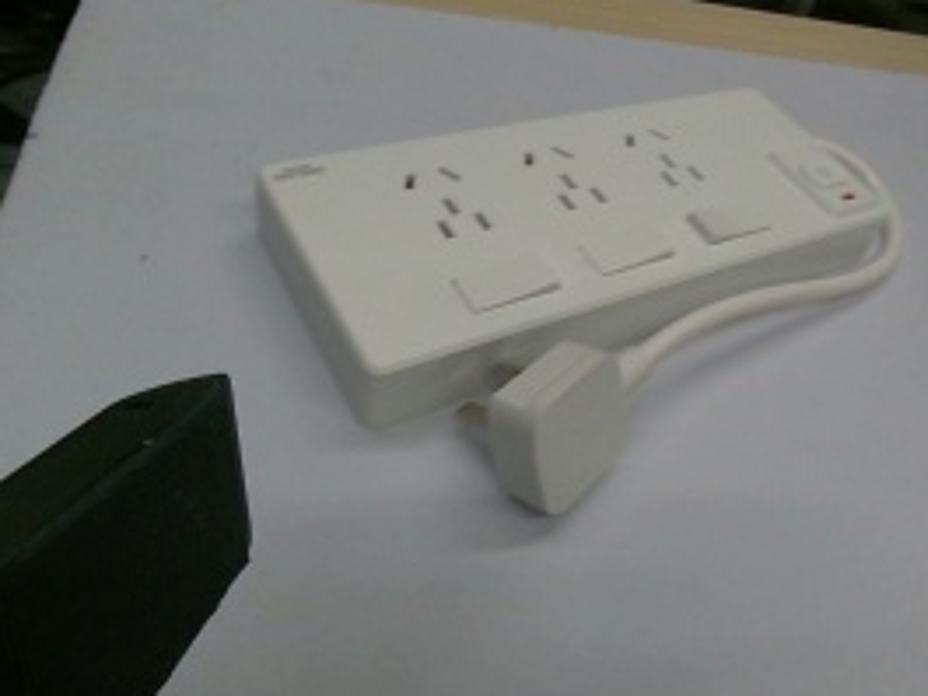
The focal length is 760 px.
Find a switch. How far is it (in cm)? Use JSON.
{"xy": [520, 281], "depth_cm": 21.9}
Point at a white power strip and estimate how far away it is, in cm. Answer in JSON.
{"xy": [485, 246], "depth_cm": 22.6}
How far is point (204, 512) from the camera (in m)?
0.080
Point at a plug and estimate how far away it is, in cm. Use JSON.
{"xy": [558, 410], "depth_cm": 18.4}
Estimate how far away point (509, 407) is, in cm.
18.3
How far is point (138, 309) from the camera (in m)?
0.214
